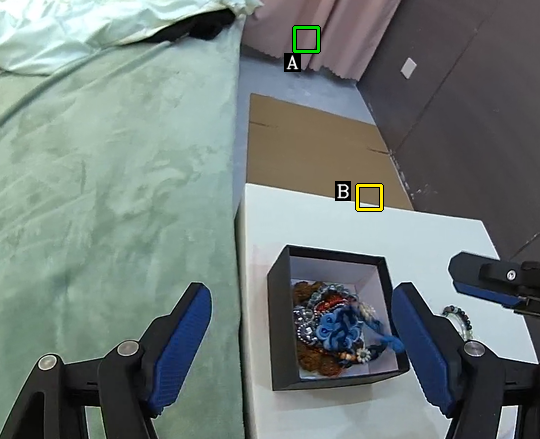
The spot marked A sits 141.6 cm from the camera.
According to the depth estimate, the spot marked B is 112.6 cm from the camera.
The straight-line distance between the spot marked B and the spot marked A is 94.2 cm.
